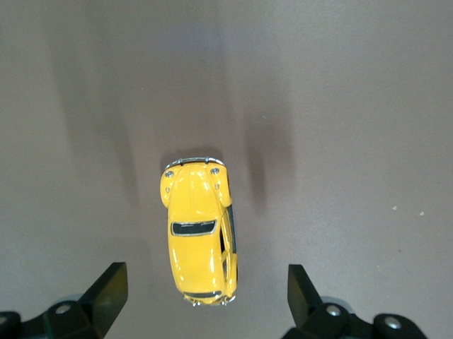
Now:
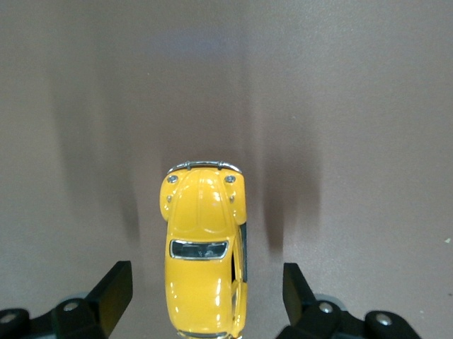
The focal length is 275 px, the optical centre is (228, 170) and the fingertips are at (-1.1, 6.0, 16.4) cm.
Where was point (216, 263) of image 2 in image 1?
[208, 237]
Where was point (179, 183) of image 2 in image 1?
[174, 176]
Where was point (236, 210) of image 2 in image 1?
[221, 195]
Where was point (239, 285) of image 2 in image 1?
[228, 254]
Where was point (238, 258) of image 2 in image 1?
[226, 233]
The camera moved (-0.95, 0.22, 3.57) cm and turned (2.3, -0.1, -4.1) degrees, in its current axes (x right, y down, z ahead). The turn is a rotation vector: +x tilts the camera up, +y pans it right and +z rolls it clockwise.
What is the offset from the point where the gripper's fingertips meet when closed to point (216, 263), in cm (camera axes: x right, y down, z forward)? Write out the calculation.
In image 1: (208, 237)
Lens distortion: small
Corrected for the turn = (208, 237) rotated by (-2.3, 0.1, 4.1) degrees = (203, 247)
Shift in y = 247 − 263 = -16 px
Pixels from centre = 247 − 170 = 77 px
Depth = (focal length × move down − pixels from centre × move ahead) ÷ shift = (275 × 0.22 − 77 × 3.57) ÷ (-16) = (60.5 − 274.89) ÷ (-16) = -214.39 ÷ (-16) = 13.4 cm
Right of the camera = (x − centre x) × depth ÷ focal length = (216 − 228) × 13.4 ÷ 275 = -0.6 cm
Down from the camera = (y − centre y) × depth ÷ focal length = (263 − 170) × 13.4 ÷ 275 = 4.5 cm
Offset = (right, down, depth) − fingertips = (-0.6, 4.5, 13.4) − (-1.1, 6.0, 16.4) = (0.5, -1.5, -3.0) cm
Between the fingers? maybe
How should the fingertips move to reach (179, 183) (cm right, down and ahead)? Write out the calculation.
In image 1: (174, 176)
Lens distortion: small
Corrected for the turn = (174, 176) rotated by (-2.3, 0.1, 4.1) degrees = (174, 183)
Shift in x = 174 − 179 = -5 px, too small to triangulate
Depth ≈ 14.7 cm
Right of the camera = (x − centre x) × depth ÷ focal length = (179 − 228) × 14.7 ÷ 275 = -2.6 cm
Down from the camera = (y − centre y) × depth ÷ focal length = (183 − 170) × 14.7 ÷ 275 = 0.7 cm
Offset = (right, down, depth) − fingertips = (-2.6, 0.7, 14.7) − (-1.1, 6.0, 16.4) = (-1.5, -5.3, -1.7) cm
Between the fingers? no
